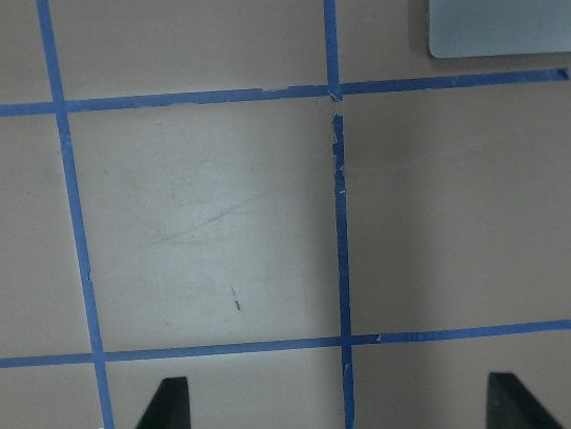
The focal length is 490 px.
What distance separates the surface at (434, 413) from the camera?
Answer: 49.5 centimetres
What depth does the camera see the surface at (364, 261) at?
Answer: 46.1 centimetres
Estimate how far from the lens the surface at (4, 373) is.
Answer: 48.6 centimetres
